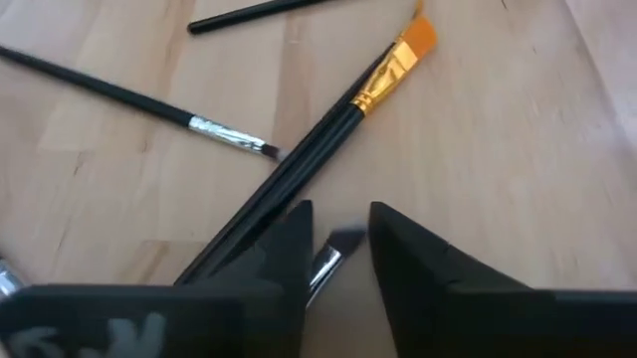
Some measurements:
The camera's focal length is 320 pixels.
[request] Would moving the gripper leftward in the image take it from the thin paintbrush at x=186, y=119 toward the small brush at x=345, y=237?
[reply] No
[request] To close the gap between the silver ferrule at x=206, y=127 and the small brush at x=345, y=237 by moving only the silver ferrule at x=206, y=127, which way should the arm slide it in the image, left or right?
[reply] Right
[request] From the wrist camera's view, if the gripper slides right, is it moving toward or away from the silver ferrule at x=206, y=127?
[reply] Away from
